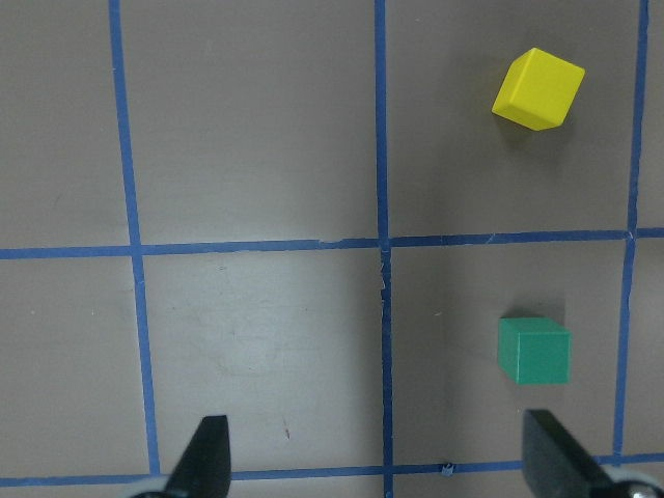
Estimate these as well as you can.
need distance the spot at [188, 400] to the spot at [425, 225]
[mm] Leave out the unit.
297

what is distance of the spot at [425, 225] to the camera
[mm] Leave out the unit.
468

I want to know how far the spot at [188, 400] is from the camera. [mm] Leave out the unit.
490

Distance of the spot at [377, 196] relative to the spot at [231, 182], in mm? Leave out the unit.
140

